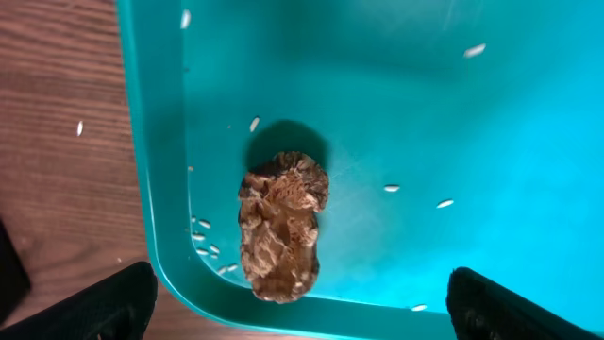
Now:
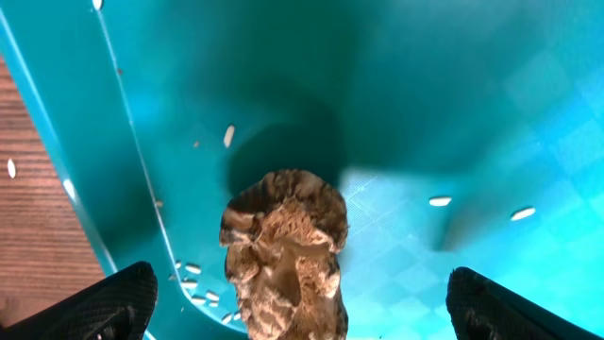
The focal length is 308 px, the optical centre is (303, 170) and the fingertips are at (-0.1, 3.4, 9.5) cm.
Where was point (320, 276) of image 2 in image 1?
[305, 229]
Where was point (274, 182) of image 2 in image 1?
[284, 157]
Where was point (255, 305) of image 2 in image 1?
[256, 245]
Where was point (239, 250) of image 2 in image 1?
[249, 205]
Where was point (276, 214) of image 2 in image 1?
[281, 181]
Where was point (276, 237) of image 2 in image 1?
[278, 199]
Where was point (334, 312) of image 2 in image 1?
[311, 257]
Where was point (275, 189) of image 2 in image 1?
[284, 161]
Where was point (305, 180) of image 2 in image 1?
[304, 159]
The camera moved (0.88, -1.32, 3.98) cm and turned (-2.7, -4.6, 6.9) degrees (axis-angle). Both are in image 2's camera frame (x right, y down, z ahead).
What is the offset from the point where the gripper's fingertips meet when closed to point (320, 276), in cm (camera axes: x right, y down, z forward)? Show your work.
Same point in image 1: (305, 229)
Lens distortion: small
Corrected for the turn = (305, 229) rotated by (2.7, 4.6, -6.9) degrees = (336, 212)
Shift in y = 212 - 276 = -64 px
Pixels from centre = 212 - 170 = 42 px
Depth = (focal length * move down - pixels from centre * move ahead) / shift = (308 * (-1.32) - 42 * 3.98) / (-64) = (-406.56 - 167.16) / (-64) = -573.72 / (-64) = 9.0 cm
Right of the camera = (x - centre x) * depth / focal length = (320 - 303) * 9.0 / 308 = 0.5 cm
Down from the camera = (y - centre y) * depth / focal length = (276 - 170) * 9.0 / 308 = 3.1 cm
From the fingertips = (right, down, depth) - fingertips = (0.5, 3.1, 9.0) - (-0.1, 3.4, 9.5) = (0.6, -0.3, -0.5) cm
Between the fingers? yes
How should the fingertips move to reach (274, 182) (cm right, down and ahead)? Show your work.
Same point in image 1: (284, 157)
Lens distortion: small
Corrected for the turn = (284, 157) rotated by (2.7, 4.6, -6.9) degrees = (306, 143)
Shift in y = 143 - 182 = -39 px
Pixels from centre = 143 - 170 = -27 px
Depth = (focal length * move down - pixels from centre * move ahead) / shift = (308 * (-1.32) - (-27) * 3.98) / (-39) = (-406.56 - (-107.46)) / (-39) = -299.1 / (-39) = 7.7 cm
Right of the camera = (x - centre x) * depth / focal length = (274 - 303) * 7.7 / 308 = -0.7 cm
Down from the camera = (y - centre y) * depth / focal length = (182 - 170) * 7.7 / 308 = 0.3 cm
From the fingertips = (right, down, depth) - fingertips = (-0.7, 0.3, 7.7) - (-0.1, 3.4, 9.5) = (-0.6, -3.1, -1.8) cm
Between the fingers? no
